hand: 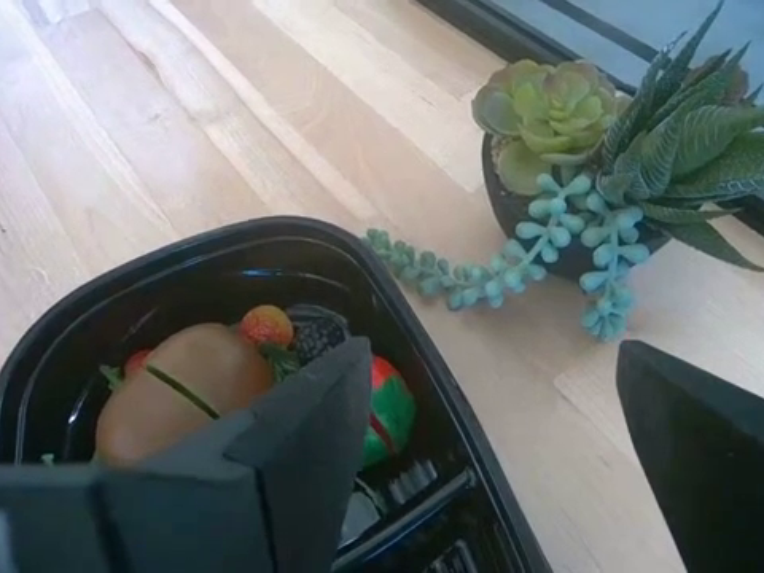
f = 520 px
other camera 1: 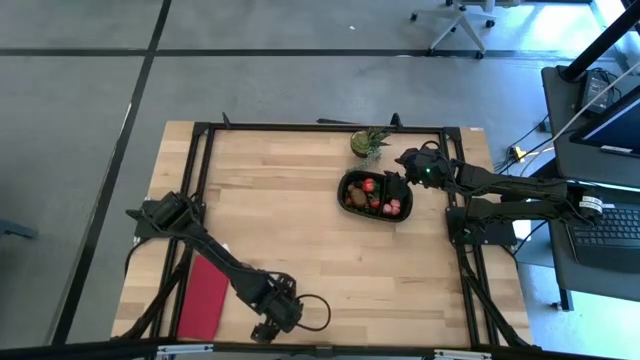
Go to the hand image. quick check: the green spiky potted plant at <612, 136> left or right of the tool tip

right

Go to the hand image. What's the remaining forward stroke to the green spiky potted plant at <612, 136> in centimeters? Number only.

11.1

